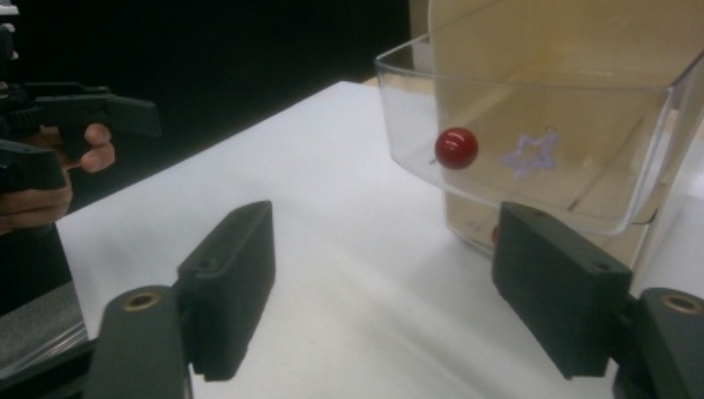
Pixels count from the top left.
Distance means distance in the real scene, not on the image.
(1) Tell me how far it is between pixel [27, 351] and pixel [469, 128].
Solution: Just about 155.5cm.
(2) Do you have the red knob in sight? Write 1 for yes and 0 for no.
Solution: 1
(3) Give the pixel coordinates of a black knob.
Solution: I can't tell, because I don't see any black knob.
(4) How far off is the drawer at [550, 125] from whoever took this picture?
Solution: The drawer at [550, 125] sits about 12.3cm away.
